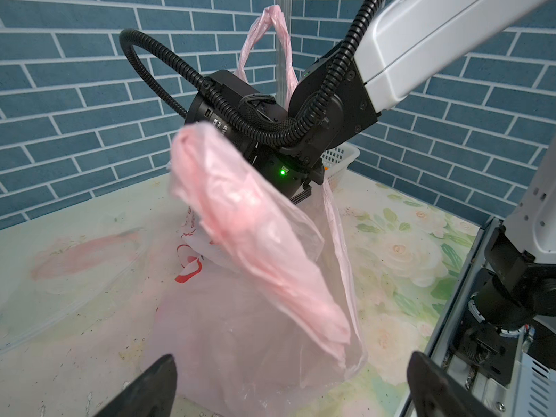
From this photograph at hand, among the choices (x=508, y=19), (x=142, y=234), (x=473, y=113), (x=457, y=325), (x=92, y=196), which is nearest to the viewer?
(x=508, y=19)

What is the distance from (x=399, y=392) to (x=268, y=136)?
32.7 cm

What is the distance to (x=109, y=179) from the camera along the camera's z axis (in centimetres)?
63.8

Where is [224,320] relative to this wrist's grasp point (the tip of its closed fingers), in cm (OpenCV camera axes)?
(-8.4, 10.0, 25.1)

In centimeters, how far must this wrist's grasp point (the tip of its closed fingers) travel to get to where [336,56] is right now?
17.8

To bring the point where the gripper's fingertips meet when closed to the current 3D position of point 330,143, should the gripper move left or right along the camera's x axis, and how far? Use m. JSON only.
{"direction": "right", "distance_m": 0.040}

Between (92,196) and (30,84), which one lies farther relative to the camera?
(92,196)

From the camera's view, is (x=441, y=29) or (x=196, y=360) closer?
(x=441, y=29)

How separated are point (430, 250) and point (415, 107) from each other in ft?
1.207

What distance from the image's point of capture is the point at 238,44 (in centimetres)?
73.5

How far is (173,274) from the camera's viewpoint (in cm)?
40.8

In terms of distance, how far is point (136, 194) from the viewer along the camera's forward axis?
58.6 cm

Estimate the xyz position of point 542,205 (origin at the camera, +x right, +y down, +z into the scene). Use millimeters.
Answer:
(292, -3, 240)

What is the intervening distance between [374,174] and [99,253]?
74.9 cm

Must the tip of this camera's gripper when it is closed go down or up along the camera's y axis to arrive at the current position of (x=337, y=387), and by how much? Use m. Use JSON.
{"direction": "down", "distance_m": 0.153}

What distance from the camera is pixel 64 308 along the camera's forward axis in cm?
36.7

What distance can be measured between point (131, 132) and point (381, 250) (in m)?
0.660

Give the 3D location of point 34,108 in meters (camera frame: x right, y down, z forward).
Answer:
(-0.478, -0.185, 0.504)

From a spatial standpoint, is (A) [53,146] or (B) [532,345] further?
(A) [53,146]

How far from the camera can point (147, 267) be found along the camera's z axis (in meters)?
0.419

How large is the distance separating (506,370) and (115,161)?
85.8cm

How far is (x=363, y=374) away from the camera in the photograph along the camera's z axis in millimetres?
288

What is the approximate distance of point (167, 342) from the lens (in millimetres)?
320

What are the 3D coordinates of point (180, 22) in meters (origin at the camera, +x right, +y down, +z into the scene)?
(-0.234, -0.421, 0.612)

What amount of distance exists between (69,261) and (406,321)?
58.5 centimetres

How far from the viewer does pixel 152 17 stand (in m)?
0.573

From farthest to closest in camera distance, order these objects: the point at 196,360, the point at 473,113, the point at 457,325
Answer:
the point at 473,113, the point at 457,325, the point at 196,360
